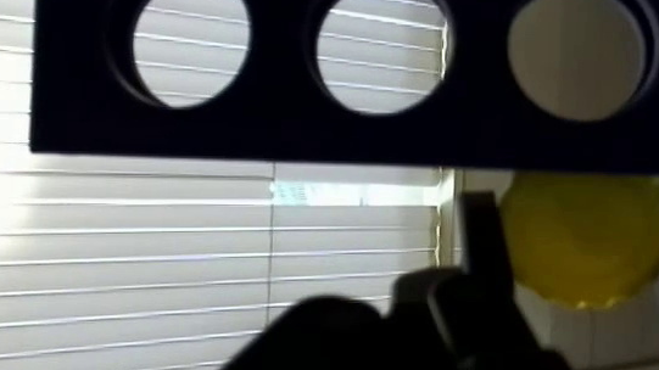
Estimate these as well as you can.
Of the two, the spot at pixel 377,31 and the yellow chip located at 585,252, the farther is the spot at pixel 377,31.
Of the spot at pixel 436,178 and the spot at pixel 144,24, the one in front from the camera's view is the spot at pixel 144,24.
The range from the camera to the spot at pixel 367,200 is 78.1 cm.
In camera coordinates, the spot at pixel 246,173 has a depth of 71.7 cm.
Measured from the camera, the closer of the spot at pixel 548,251 and the spot at pixel 137,272 is the spot at pixel 548,251.
